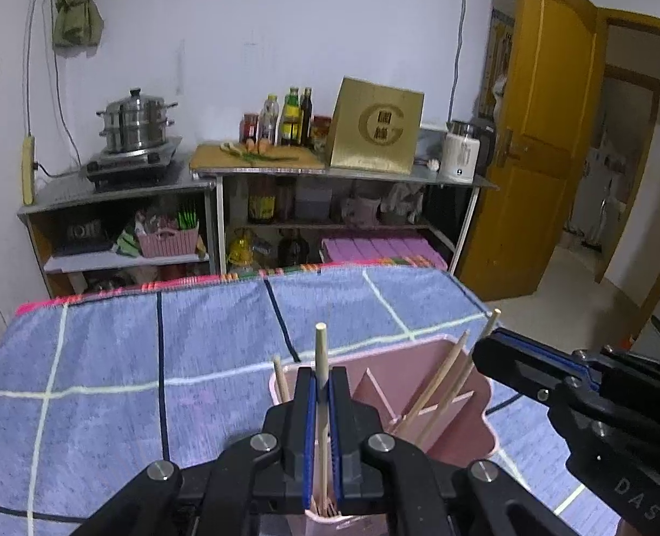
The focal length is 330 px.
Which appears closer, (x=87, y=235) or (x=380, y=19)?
(x=87, y=235)

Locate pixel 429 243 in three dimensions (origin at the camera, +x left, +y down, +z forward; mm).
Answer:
(-508, -128, 1644)

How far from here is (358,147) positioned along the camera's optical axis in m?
1.083

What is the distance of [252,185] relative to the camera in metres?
1.348

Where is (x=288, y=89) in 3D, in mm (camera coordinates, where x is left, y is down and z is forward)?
(179, -785, 1299)

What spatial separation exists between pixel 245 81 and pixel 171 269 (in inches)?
33.02

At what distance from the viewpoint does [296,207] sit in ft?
4.784

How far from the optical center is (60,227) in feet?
3.170

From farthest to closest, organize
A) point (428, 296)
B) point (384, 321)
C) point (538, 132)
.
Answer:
point (538, 132), point (428, 296), point (384, 321)

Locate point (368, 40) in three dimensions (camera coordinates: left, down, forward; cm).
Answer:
(-17.7, -104.5, 125.2)

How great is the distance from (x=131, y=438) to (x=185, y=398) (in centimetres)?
7.7

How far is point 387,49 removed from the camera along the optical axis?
50.86 inches

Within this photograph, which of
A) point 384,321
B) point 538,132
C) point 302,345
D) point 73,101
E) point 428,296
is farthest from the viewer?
point 538,132

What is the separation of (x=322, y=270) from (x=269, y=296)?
0.352 feet

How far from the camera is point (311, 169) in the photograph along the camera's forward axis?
3.426ft

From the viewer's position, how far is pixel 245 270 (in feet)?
4.528

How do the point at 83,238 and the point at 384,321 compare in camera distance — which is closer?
the point at 384,321

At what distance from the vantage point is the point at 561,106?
4.046 ft

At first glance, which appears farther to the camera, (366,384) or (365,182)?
(365,182)

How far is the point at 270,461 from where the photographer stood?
7.2 cm

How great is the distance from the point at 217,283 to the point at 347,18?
4.475 feet

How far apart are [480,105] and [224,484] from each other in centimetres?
195.1

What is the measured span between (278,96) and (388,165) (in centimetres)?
60.0
